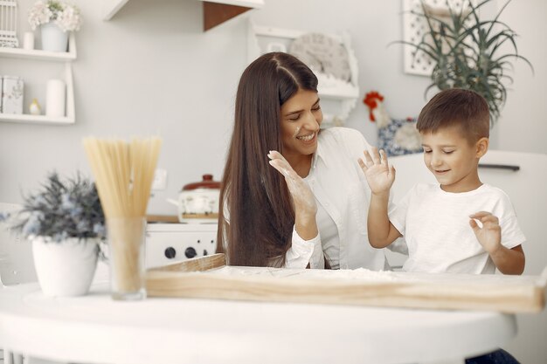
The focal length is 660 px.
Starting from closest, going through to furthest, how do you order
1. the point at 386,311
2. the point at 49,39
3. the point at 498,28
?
the point at 386,311 < the point at 49,39 < the point at 498,28

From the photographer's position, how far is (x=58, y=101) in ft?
9.28

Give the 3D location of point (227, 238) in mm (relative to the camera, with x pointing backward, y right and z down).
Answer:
(-1832, -128, 159)

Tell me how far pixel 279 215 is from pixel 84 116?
4.84 feet

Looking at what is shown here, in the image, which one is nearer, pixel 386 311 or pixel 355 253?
pixel 386 311

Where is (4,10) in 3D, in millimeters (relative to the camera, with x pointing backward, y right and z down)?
(-2834, -1161, -740)

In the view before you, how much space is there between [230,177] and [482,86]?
1.69 metres

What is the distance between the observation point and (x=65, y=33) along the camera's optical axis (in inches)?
113

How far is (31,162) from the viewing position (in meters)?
2.84

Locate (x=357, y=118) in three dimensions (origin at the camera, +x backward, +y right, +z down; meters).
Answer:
(-3.57, 0.46, -0.35)

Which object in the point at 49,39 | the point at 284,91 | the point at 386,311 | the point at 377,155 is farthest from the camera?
the point at 49,39

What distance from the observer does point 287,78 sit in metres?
1.91

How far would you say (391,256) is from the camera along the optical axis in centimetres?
301

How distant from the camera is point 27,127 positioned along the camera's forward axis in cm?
284

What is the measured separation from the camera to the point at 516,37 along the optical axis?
13.4 ft

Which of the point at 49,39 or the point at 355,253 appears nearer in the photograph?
the point at 355,253

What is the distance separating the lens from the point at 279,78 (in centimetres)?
191

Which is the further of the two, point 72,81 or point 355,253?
point 72,81

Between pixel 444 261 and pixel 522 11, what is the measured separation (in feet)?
10.1

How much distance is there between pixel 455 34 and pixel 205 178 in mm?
1515

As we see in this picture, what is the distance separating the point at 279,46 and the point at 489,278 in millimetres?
2345

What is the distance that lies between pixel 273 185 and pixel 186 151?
54.1 inches

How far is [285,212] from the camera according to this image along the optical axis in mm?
1838
